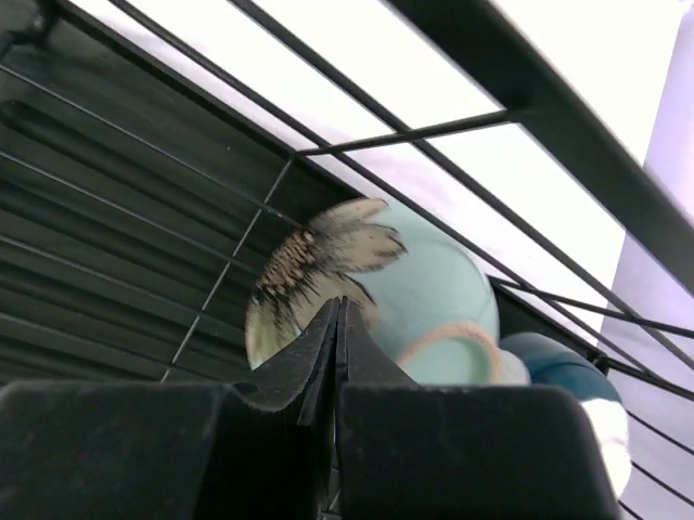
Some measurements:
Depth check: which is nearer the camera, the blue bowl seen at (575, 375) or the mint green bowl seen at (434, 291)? Going with the mint green bowl.
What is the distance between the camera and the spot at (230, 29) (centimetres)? Roughly 18.5 cm from the viewpoint.
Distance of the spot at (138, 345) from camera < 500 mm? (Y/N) Y.
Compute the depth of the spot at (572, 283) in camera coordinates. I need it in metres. The spot at (572, 283) sits about 0.317 m away.
